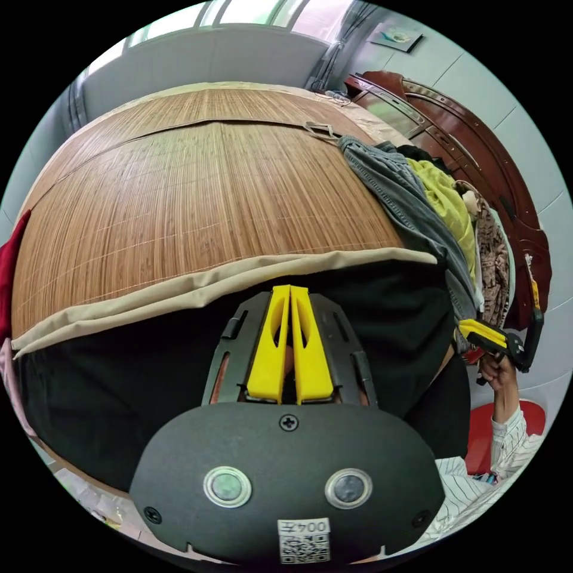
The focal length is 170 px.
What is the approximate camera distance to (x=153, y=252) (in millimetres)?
187

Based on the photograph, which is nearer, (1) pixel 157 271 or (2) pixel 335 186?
(1) pixel 157 271

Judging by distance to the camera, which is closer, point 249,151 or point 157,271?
point 157,271

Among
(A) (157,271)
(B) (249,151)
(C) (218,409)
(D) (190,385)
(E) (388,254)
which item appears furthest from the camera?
(B) (249,151)

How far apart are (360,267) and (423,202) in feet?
0.98

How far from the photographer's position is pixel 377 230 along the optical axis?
1.099 ft

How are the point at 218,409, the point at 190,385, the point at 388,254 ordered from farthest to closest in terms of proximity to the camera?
1. the point at 388,254
2. the point at 190,385
3. the point at 218,409

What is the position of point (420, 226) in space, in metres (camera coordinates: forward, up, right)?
(0.310, 0.155, 0.311)

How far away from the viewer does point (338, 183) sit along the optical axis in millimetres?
348

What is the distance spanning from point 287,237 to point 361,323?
16.8cm

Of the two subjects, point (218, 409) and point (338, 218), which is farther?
point (338, 218)

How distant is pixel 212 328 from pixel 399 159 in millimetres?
655

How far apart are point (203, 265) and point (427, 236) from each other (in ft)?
1.53

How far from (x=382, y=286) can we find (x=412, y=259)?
0.300ft

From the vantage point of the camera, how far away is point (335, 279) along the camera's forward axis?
0.21 m

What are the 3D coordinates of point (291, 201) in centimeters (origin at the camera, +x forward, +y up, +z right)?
(28.1, 16.5, 0.3)

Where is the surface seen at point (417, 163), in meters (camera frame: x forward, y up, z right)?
(0.391, 0.464, 0.464)

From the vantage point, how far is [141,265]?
177mm

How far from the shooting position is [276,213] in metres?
0.26

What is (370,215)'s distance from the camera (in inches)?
13.55

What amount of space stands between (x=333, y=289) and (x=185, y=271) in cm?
19.5

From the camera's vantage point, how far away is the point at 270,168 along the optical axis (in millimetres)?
295

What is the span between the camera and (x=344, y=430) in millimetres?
43
